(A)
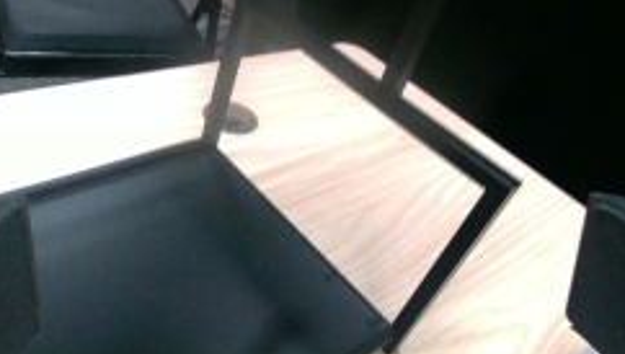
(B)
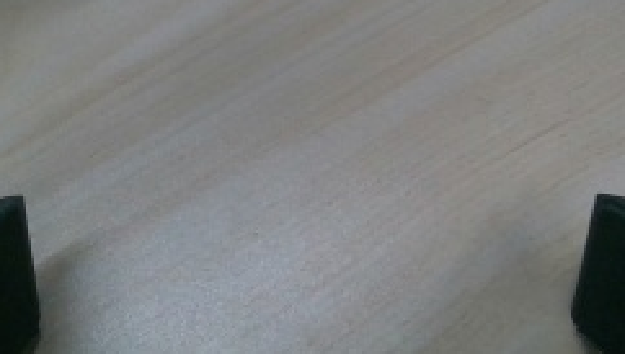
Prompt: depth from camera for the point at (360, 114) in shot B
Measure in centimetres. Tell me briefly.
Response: Looks like 16.1 cm.

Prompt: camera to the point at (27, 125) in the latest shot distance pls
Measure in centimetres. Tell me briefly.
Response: Its depth is about 14.9 cm.

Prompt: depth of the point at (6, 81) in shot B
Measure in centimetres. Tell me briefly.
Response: It's 15.4 cm away.

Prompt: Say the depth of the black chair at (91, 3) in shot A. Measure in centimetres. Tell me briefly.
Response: It's 93.4 cm away.

